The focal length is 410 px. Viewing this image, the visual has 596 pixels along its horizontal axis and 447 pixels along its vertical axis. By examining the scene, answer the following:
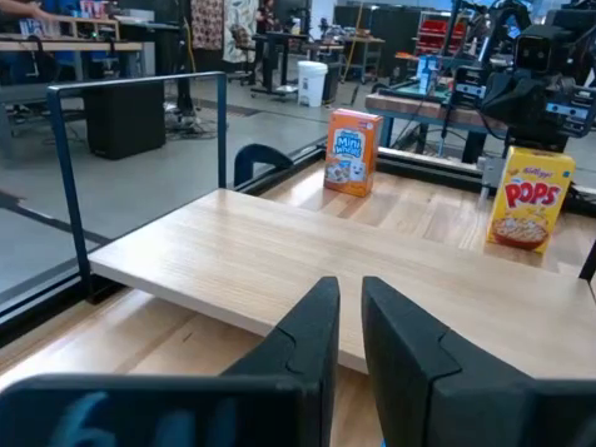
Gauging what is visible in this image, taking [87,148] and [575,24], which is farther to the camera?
[87,148]

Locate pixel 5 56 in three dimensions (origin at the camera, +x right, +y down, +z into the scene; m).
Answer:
(-2.153, -1.229, 3.083)

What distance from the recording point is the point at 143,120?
3.445 meters

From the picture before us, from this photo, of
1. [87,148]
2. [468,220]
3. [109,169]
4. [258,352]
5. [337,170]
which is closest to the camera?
[258,352]

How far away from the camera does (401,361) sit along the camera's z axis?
0.071m

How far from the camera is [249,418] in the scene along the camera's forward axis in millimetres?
36

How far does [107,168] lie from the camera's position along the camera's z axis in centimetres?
316.7

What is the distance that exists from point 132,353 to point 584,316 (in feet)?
1.158

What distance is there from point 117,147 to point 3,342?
3302mm

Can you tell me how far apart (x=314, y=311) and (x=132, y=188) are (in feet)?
9.864

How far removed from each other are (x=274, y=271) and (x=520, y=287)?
21.5 cm

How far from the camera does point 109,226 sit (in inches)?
92.09

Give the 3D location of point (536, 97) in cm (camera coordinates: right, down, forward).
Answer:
(28.9, -15.3, 47.5)

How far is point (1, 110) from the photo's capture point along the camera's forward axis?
9.665 ft

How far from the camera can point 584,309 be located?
319mm

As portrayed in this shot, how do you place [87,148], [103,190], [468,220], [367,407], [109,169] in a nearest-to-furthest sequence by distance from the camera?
[367,407] → [468,220] → [103,190] → [109,169] → [87,148]

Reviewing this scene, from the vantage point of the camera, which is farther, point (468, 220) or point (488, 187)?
point (488, 187)

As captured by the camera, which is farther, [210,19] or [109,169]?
[210,19]

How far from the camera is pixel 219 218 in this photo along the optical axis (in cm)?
42.5

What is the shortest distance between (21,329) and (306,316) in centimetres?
32.6

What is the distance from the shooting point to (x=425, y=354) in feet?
0.210

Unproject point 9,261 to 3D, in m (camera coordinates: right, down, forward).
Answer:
(-1.333, 0.174, 1.927)

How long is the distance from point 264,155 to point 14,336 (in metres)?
0.452
